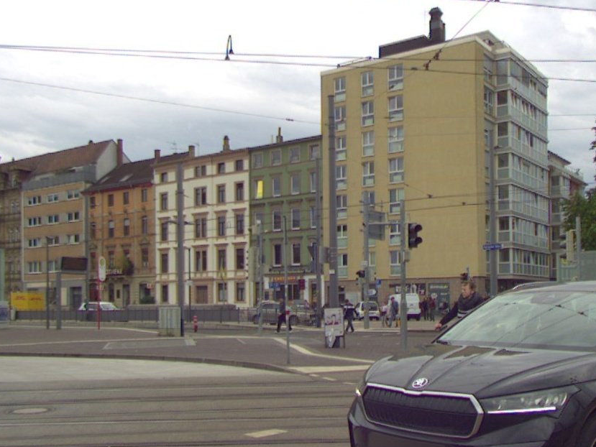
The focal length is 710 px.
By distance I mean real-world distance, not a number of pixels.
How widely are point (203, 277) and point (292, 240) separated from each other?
39.5ft

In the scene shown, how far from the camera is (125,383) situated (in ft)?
41.2

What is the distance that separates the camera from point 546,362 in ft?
14.8

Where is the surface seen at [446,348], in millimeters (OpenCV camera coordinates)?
(1099, 897, 5273)

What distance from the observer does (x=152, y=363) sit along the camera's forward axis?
16.3 m

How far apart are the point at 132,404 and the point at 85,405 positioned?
0.69 meters

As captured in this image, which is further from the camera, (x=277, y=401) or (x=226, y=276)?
(x=226, y=276)

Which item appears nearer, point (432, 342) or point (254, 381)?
point (432, 342)

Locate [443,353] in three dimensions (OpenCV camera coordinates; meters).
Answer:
(1.07, 0.93, 5.23)

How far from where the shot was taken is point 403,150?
64519 millimetres

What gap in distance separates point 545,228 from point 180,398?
64967mm

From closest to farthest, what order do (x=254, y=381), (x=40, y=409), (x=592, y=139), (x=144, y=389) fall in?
1. (x=40, y=409)
2. (x=144, y=389)
3. (x=254, y=381)
4. (x=592, y=139)

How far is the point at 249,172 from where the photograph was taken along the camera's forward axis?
7477 centimetres

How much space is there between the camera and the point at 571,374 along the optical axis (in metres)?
4.30

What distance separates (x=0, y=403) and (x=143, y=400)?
6.77 ft

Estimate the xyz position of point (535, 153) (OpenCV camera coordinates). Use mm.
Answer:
(22601, -6328, 69125)

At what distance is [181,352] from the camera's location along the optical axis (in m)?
19.2

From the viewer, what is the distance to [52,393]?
11186 millimetres

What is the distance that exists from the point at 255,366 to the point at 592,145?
193ft

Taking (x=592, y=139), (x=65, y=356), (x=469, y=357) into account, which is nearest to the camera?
(x=469, y=357)

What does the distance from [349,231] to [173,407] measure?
190 feet

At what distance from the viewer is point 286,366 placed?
1461 cm

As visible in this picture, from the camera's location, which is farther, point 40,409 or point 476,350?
point 40,409
